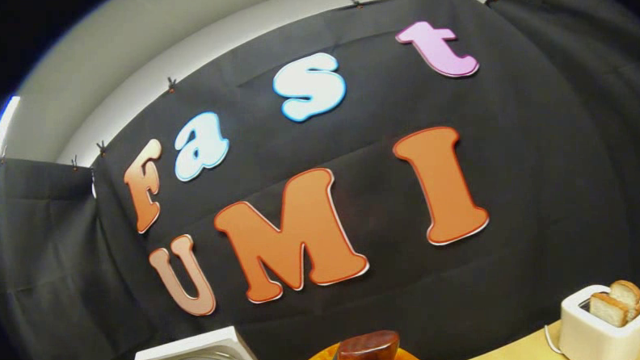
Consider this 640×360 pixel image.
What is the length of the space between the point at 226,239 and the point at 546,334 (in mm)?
934

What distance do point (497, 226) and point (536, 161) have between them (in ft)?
0.758

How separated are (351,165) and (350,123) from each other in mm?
124

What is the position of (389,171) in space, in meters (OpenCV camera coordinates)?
(0.160, -0.025, 0.594)

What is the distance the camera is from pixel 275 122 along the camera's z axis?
694 mm

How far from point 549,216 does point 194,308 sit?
3.740 feet

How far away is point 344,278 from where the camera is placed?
58.4 cm

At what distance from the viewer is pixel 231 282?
0.668 metres

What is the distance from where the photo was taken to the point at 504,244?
1.615 ft

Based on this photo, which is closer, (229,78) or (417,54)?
(417,54)

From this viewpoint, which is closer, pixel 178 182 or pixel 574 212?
pixel 574 212

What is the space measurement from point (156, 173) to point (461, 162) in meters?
0.956

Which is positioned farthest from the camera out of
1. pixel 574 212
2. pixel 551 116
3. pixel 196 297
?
pixel 196 297

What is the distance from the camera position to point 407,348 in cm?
51.2

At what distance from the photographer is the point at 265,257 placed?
640 millimetres

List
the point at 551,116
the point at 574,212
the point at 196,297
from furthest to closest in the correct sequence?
the point at 196,297
the point at 551,116
the point at 574,212

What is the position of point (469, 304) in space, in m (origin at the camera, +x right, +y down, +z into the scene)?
(0.364, 0.338, 0.491)

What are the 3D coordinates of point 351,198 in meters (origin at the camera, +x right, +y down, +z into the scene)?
(0.073, 0.048, 0.606)

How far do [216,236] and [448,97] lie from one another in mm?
756

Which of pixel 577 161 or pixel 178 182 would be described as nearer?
pixel 577 161

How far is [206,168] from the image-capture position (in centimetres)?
73.8

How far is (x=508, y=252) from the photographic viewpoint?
0.485 metres

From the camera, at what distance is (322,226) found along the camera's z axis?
61.1 cm
